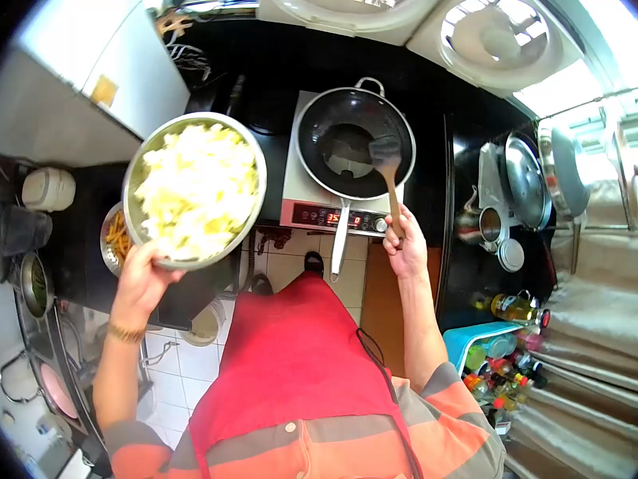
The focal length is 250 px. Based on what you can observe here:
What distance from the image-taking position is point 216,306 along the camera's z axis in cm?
122.5

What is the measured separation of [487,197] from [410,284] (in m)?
0.52

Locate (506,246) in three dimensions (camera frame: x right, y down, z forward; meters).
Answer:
(0.543, 0.015, 0.559)

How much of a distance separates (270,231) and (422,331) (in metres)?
1.13

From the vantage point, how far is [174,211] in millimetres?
315

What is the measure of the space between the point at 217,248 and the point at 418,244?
14.15 inches

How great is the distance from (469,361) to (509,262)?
32.7cm

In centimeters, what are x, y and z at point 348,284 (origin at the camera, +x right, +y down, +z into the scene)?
(18.1, 27.7, 147.9)

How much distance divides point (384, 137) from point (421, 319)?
1.359 feet

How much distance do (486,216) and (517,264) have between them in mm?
199

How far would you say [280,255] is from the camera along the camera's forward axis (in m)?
1.42

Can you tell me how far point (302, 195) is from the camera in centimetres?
67.1

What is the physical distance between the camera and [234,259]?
1.32 m

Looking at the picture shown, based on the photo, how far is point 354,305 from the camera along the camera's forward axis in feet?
4.88

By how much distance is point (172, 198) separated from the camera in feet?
1.01

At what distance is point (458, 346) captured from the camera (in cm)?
58.4

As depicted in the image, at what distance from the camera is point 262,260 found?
4.610 ft

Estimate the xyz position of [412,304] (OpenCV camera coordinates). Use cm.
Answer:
(17.9, 12.5, 43.7)
